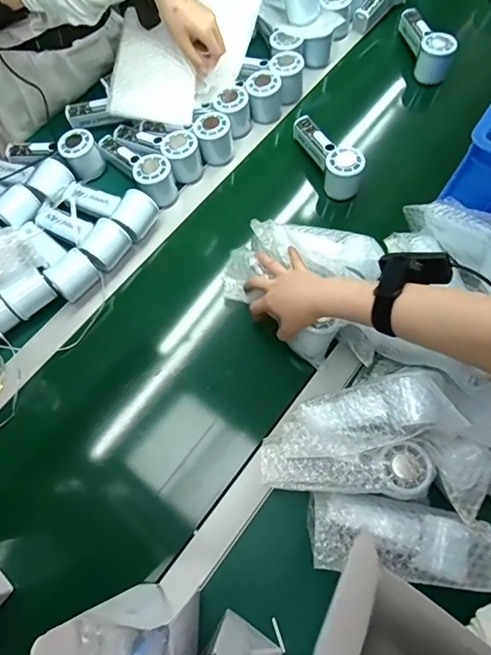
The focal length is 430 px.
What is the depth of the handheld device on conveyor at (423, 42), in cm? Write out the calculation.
Edge pixels: (417, 10), (417, 82)
True span ~ 12.9 cm
Apparent span = 82 - 10 = 72 px
Distance = focal length * true span / apparent span = 430 * 12.9 / 72 = 77.0 cm
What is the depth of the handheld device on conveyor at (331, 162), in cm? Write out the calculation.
Edge pixels: (305, 114), (352, 198)
True span ~ 15.3 cm
Apparent span = sqrt((352 - 305)**2 + (198 - 114)**2) = 96 px
Distance = focal length * true span / apparent span = 430 * 15.3 / 96 = 68.5 cm
